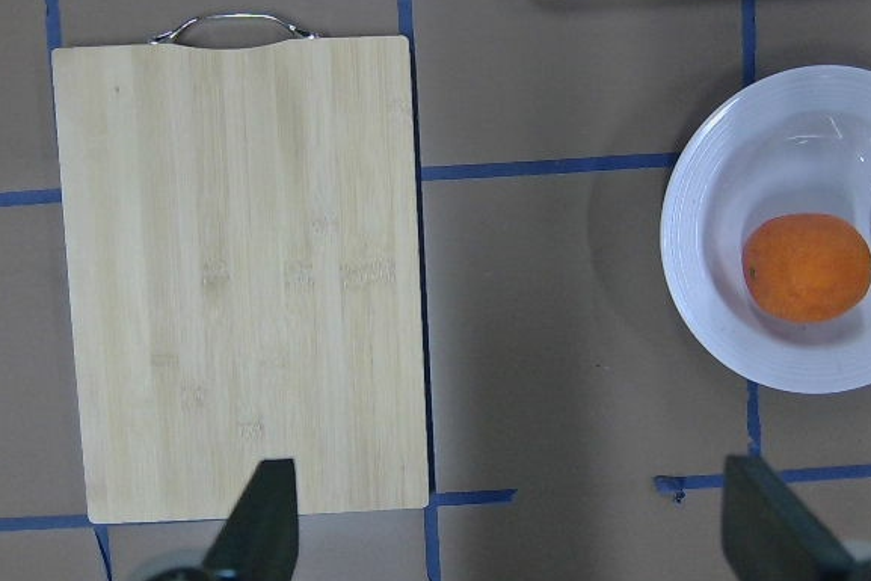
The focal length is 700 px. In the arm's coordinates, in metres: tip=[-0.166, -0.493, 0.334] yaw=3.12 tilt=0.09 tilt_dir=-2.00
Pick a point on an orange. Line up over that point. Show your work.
Orange: pixel (805, 260)
Going straight down, the gripper lands at: (454, 288)
Offset right in the image ~ 0.221 m
Offset up in the image ~ 0.020 m
Image right, in the arm's axes = (cos(yaw), sin(yaw)) = (cos(3.12), sin(3.12)) = (-1.000, 0.022)
Image up, in the arm's axes = (-sin(yaw), cos(yaw)) = (-0.022, -1.000)
Move = offset right * image right + offset up * image up = 0.221 * (-1.000, 0.022) + 0.020 * (-0.022, -1.000) = (-0.221, -0.015) m
New position = tip + move = (-0.166, -0.493) + (-0.221, -0.015) = (-0.387, -0.508) m
Distance to move = sqrt((-0.221)**2 + (-0.015)**2) = 0.222 m
Lined up already (within 0.02 m)? 0.222 >= 0.02, so no
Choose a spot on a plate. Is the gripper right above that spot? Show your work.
Plate: pixel (829, 139)
Going straight down, the gripper lands at: (454, 288)
Offset right in the image ~ 0.263 m
Offset up in the image ~ 0.099 m
Image right, in the arm's axes = (cos(yaw), sin(yaw)) = (cos(3.12), sin(3.12)) = (-1.000, 0.022)
Image up, in the arm's axes = (-sin(yaw), cos(yaw)) = (-0.022, -1.000)
Move = offset right * image right + offset up * image up = 0.263 * (-1.000, 0.022) + 0.099 * (-0.022, -1.000) = (-0.265, -0.093) m
New position = tip + move = (-0.166, -0.493) + (-0.265, -0.093) = (-0.431, -0.586) m
Distance to move = sqrt((-0.265)**2 + (-0.093)**2) = 0.281 m
Lined up (within 0.02 m)? 0.281 >= 0.02, so no
